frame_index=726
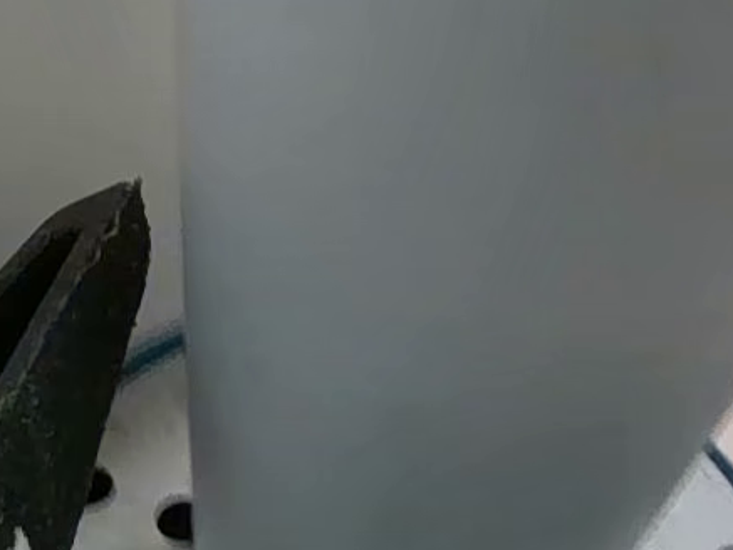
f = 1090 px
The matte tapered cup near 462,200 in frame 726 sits 82 mm from the camera.
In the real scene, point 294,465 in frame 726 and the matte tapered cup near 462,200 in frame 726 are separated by 41 mm, point to point.
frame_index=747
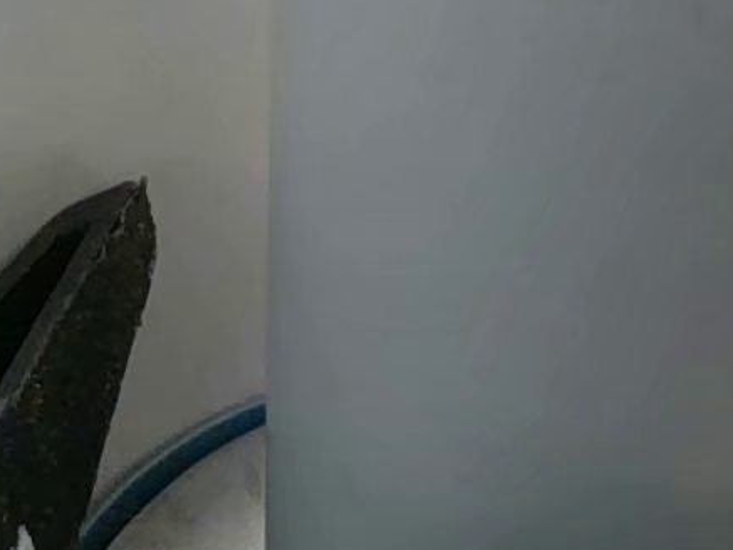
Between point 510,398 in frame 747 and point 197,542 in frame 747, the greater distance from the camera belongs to point 197,542 in frame 747.
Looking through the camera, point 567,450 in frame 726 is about 102 mm away.
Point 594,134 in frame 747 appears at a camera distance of 62 mm.
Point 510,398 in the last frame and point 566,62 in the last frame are 28 mm apart.
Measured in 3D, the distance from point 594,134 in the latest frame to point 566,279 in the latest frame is 12 mm.
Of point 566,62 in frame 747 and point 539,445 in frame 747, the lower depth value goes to point 566,62 in frame 747.
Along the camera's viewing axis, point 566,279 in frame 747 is 70 mm out.
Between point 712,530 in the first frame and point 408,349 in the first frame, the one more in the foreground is point 408,349 in the first frame.
